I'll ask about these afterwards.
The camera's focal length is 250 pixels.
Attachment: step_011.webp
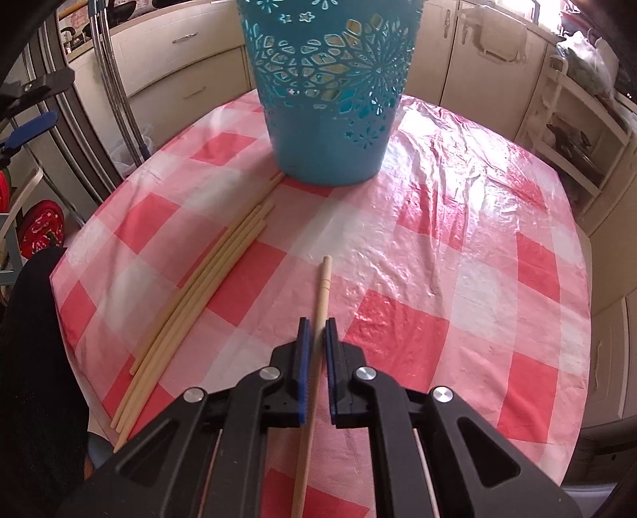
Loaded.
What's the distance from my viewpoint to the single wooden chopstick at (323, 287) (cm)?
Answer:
14
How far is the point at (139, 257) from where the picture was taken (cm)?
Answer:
15
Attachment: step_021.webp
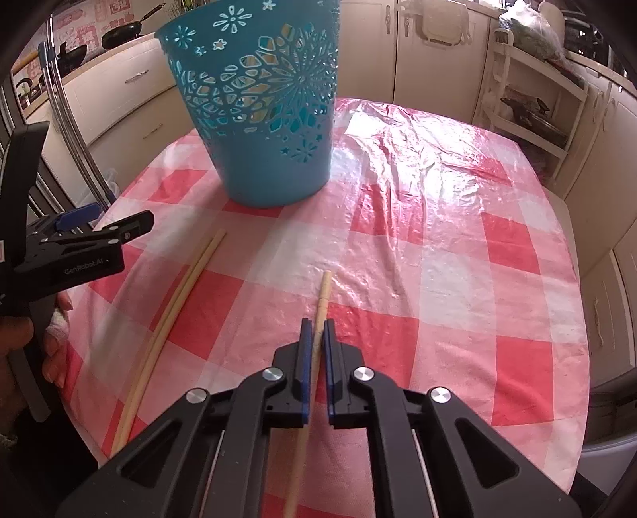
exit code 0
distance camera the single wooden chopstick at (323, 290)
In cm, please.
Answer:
14
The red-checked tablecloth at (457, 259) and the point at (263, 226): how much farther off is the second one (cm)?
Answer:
3
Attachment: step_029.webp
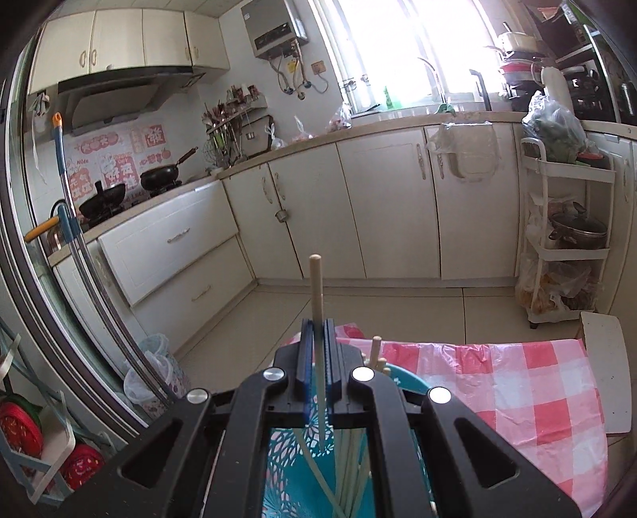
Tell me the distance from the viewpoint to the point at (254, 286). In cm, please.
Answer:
156
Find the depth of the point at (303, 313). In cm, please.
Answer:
121
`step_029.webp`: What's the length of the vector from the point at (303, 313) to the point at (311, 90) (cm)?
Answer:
137
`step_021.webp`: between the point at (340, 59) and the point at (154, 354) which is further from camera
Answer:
point at (340, 59)
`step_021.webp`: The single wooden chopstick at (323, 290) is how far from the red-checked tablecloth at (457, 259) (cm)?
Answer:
9
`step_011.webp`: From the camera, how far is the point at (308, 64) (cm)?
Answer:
10
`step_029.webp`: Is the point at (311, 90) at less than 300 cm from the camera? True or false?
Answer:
true
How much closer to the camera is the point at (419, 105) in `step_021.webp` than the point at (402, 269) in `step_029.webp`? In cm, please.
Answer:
27
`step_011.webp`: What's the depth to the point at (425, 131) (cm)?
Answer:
24
